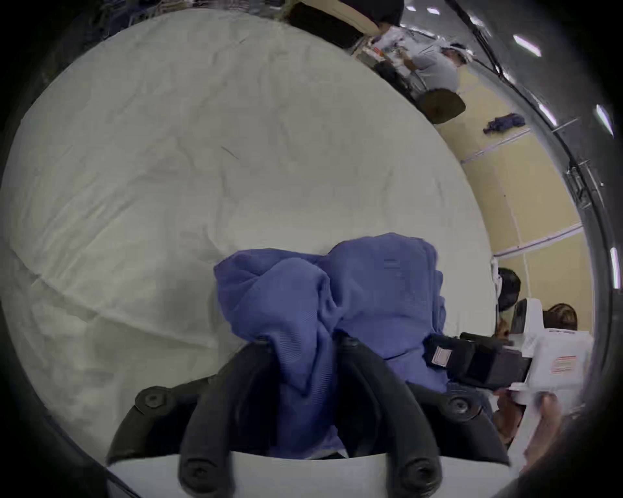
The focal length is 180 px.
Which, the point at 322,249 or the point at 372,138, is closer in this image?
the point at 322,249

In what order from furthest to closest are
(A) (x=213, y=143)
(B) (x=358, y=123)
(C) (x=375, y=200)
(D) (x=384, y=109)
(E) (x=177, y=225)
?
1. (D) (x=384, y=109)
2. (B) (x=358, y=123)
3. (C) (x=375, y=200)
4. (A) (x=213, y=143)
5. (E) (x=177, y=225)

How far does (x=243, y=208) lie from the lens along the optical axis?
131mm

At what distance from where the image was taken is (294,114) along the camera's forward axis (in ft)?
0.614

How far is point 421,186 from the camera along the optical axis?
12.61 inches

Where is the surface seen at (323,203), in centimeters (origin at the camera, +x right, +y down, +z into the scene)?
(1.2, -4.4, 17.0)

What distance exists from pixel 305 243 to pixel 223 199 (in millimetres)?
74

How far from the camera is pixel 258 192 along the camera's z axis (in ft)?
0.459

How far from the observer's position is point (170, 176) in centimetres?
10.8

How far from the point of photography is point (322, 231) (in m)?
0.161

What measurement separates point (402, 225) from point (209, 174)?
235mm

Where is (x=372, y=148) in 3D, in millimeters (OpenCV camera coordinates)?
(95, -159, 254)

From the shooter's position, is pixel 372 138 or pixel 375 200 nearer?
pixel 375 200

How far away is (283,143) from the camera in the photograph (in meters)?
0.165

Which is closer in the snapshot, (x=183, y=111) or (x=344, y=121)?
(x=183, y=111)

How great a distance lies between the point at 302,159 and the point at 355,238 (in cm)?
9.6

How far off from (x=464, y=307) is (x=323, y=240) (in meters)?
0.405

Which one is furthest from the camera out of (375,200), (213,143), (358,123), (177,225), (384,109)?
(384,109)

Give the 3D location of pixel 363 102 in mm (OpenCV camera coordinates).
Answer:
(117, -334, 320)

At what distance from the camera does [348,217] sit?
18.2 centimetres

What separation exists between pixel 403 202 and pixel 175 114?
313 millimetres

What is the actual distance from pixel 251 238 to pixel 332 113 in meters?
0.234

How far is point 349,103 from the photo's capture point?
278 millimetres
